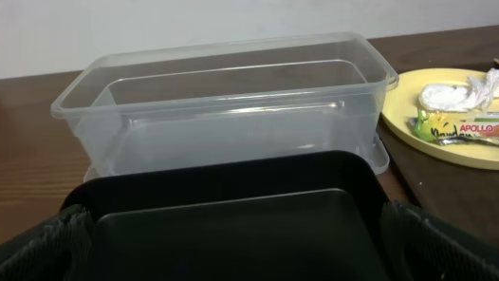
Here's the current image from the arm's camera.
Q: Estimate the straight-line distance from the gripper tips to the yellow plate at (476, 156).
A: 32.2cm away.
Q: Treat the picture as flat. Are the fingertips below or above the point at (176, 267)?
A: The fingertips appear above the point at (176, 267) in the picture.
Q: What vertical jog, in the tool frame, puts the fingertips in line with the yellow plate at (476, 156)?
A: You'd move 10.3cm down.
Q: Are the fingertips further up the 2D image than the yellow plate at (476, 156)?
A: No.
